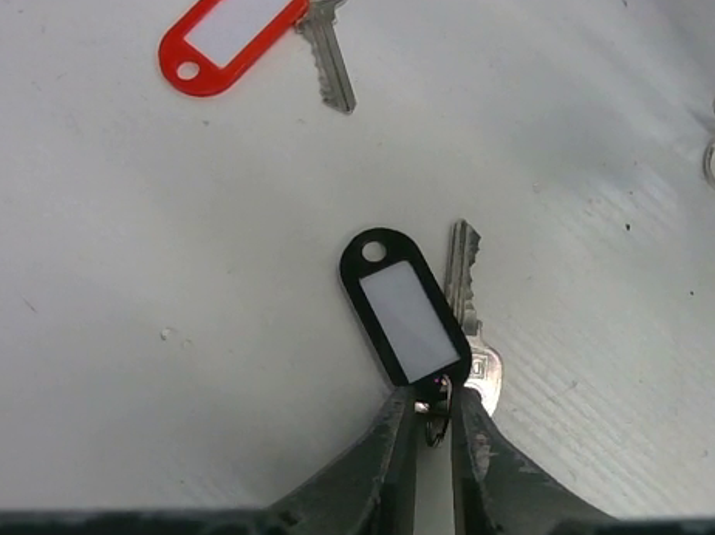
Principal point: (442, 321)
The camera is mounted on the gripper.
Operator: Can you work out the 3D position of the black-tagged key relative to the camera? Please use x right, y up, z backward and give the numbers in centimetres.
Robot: -1.0, 0.3, -15.3
